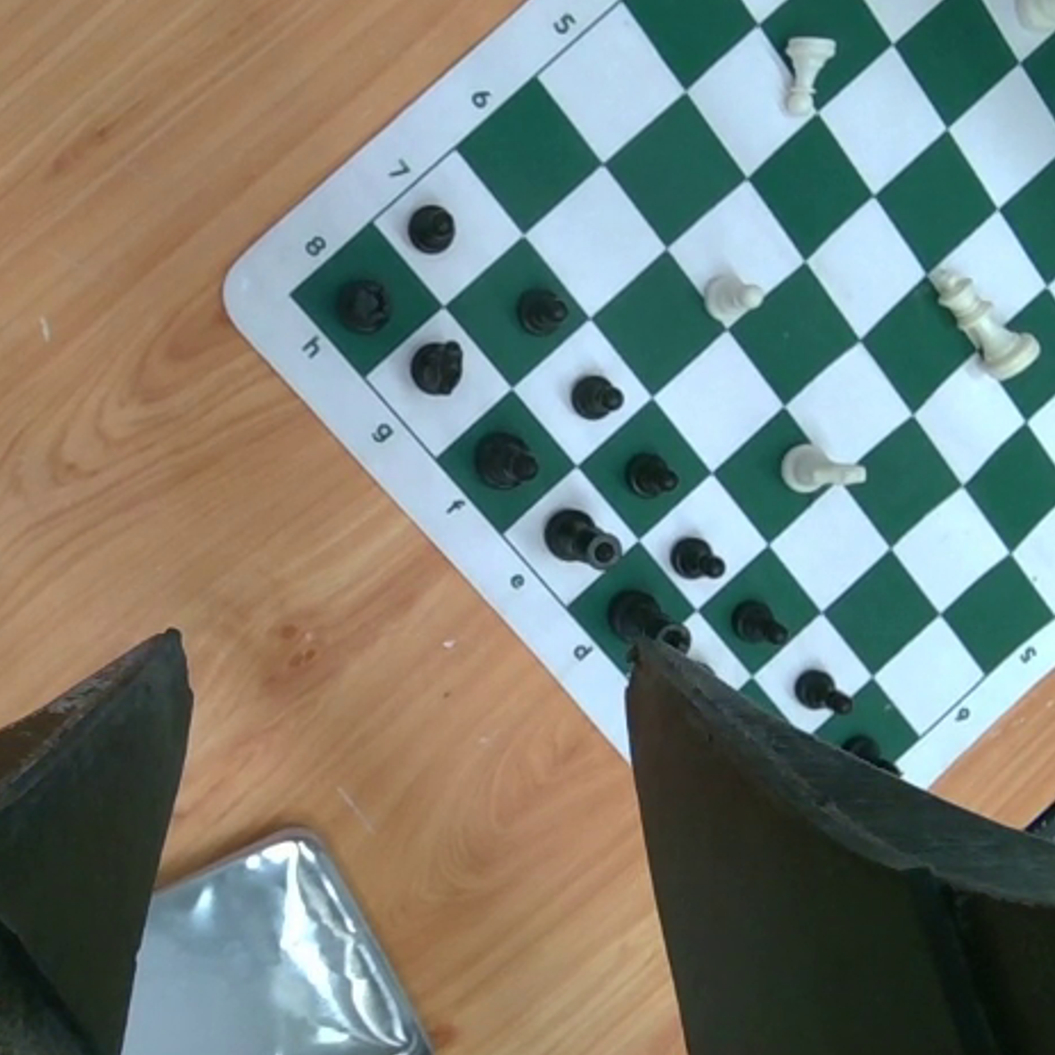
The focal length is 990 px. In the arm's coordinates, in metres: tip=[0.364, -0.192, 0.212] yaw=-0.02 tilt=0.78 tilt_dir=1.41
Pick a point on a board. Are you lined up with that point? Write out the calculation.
Board: at (675, 172)
Spot straight below the gripper: (325, 521)
Error right in the picture ≈ 0.122 m
Error up in the picture ≈ 0.123 m
Picture right, in the arm's axes = (cos(yaw), sin(yaw)) = (cos(-0.02), sin(-0.02)) = (1.000, -0.020)
Picture up, in the arm's axes = (-sin(yaw), cos(yaw)) = (0.020, 1.000)
Move = error right · picture right + error up · picture up = 0.122 · (1.000, -0.020) + 0.123 · (0.020, 1.000) = (0.124, 0.121) m
Target = tip + move = (0.364, -0.192) + (0.124, 0.121) = (0.488, -0.071) m
Length of the move = √(0.124² + 0.121²) = 0.173 m
Lined up (within 0.02 m)? 0.173 ≥ 0.02, so no
